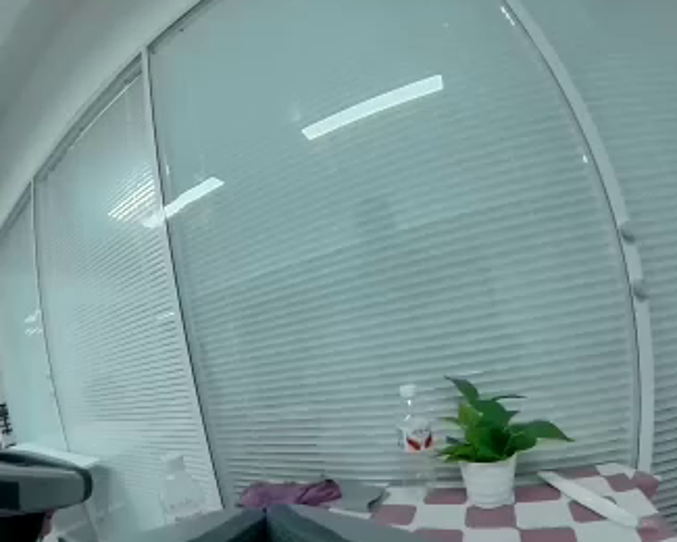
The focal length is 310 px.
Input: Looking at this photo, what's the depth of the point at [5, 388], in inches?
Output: Roughly 58.3 inches.
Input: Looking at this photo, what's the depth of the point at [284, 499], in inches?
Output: Roughly 22.0 inches.
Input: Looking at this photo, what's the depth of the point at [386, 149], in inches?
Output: Roughly 29.6 inches.
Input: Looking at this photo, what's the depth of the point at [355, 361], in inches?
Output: Roughly 28.1 inches.
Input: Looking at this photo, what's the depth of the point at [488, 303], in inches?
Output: Roughly 25.5 inches.
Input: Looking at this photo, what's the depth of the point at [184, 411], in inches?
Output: Roughly 33.3 inches.
